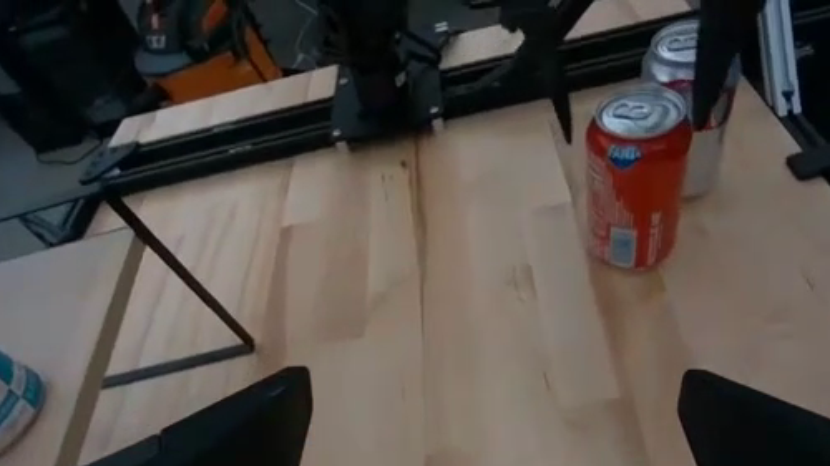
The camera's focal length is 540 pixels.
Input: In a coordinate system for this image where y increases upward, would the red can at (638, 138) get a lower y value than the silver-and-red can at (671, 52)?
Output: yes
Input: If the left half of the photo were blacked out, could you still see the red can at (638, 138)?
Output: yes
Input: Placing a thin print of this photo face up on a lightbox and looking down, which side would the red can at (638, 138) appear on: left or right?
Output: right
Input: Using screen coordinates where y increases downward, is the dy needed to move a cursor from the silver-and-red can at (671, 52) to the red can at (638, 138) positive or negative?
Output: positive
